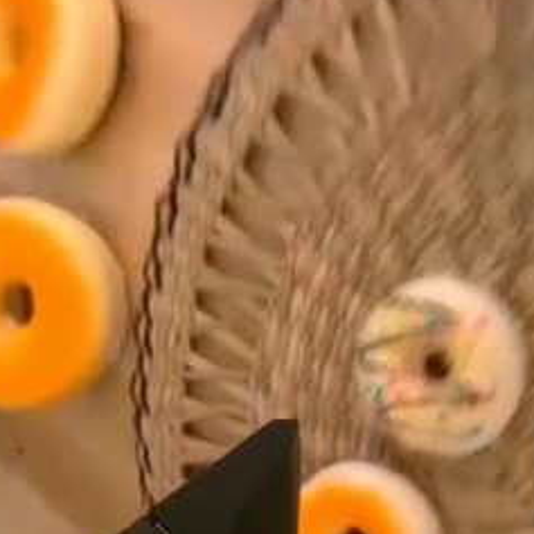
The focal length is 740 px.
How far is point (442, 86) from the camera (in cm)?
20.8
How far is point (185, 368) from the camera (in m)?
0.270
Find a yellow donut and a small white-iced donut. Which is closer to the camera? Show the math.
Yellow donut: pixel (37, 19), depth ≈ 26.7 cm
Small white-iced donut: pixel (442, 341), depth ≈ 19.2 cm
Comparison: 19.2 < 26.7
Answer: small white-iced donut
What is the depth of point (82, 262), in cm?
27.2
